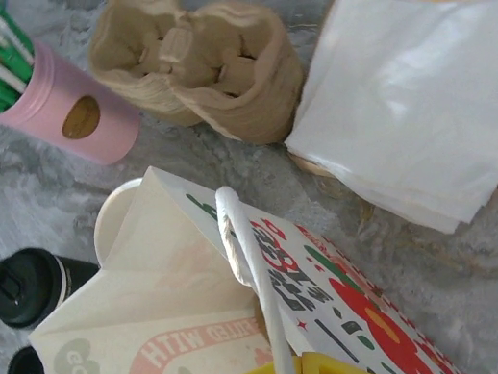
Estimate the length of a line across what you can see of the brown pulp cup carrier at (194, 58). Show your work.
Real span ≈ 22.6 cm
Opposite edges: (94, 33), (301, 85)
Apparent span = √((301 - 94)² + (85 - 33)²) = 213 px
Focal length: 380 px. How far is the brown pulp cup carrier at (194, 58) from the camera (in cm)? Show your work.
Depth = focal length · real span / apparent span = 380 · 22.6 / 213 = 40.3 cm
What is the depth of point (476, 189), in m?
0.315
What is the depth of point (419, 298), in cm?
38.1
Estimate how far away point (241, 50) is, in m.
0.379
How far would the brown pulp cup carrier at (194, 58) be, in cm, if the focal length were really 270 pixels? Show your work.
Depth = focal length · real span / apparent span = 270 · 22.6 / 213 = 28.6 cm
